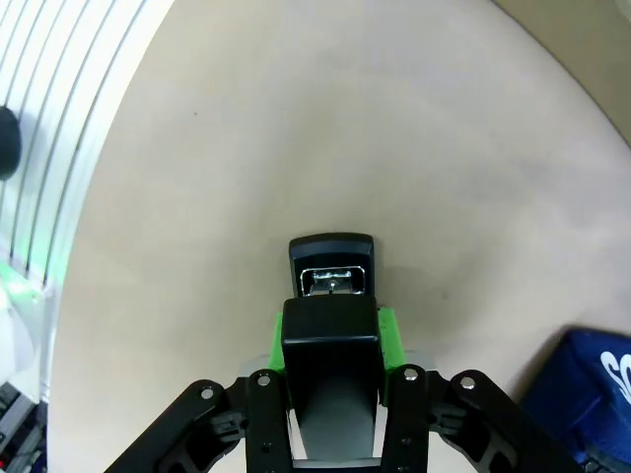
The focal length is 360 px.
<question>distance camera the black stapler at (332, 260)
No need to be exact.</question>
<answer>Approx. 13 cm.</answer>
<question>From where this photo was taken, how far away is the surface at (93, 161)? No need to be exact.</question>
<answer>Approx. 28 cm.</answer>
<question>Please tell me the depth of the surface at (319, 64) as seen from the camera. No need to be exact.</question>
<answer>Approx. 12 cm.</answer>
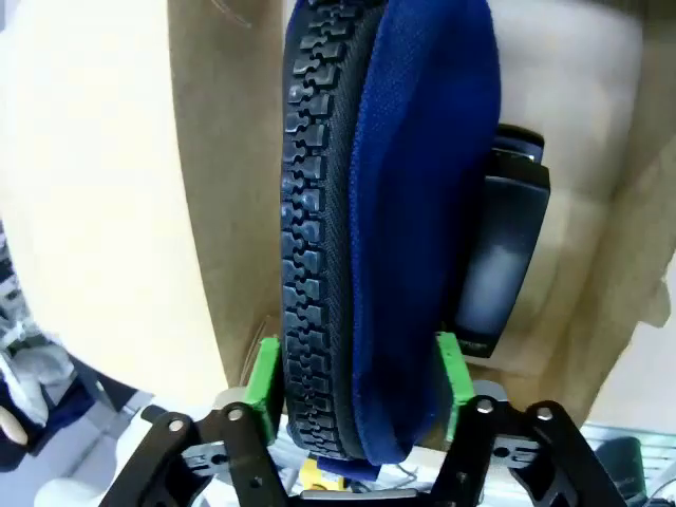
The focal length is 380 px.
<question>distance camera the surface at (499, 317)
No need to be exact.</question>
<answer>Approx. 17 cm.</answer>
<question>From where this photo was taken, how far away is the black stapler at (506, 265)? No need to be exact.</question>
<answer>Approx. 15 cm.</answer>
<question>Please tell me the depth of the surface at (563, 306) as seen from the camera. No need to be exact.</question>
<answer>Approx. 20 cm.</answer>
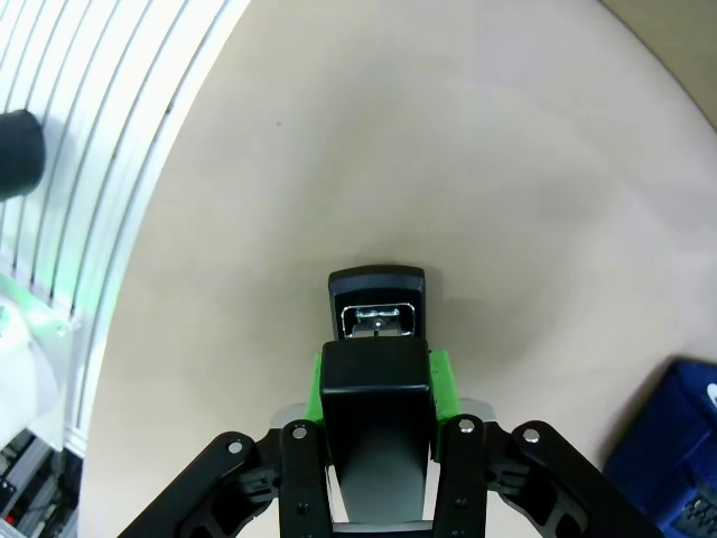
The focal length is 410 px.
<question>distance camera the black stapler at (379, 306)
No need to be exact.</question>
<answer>Approx. 13 cm.</answer>
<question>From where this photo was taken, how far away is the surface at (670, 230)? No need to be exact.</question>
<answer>Approx. 13 cm.</answer>
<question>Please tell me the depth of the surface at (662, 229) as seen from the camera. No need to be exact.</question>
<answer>Approx. 13 cm.</answer>
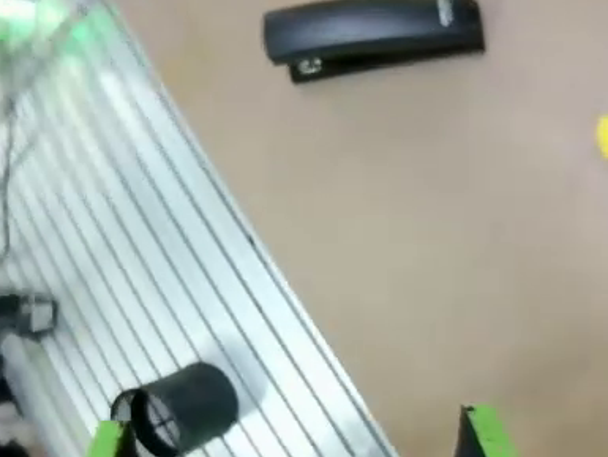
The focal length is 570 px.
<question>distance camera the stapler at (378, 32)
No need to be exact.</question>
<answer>Approx. 29 cm.</answer>
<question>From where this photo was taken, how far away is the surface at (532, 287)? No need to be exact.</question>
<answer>Approx. 29 cm.</answer>
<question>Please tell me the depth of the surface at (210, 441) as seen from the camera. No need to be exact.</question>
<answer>Approx. 56 cm.</answer>
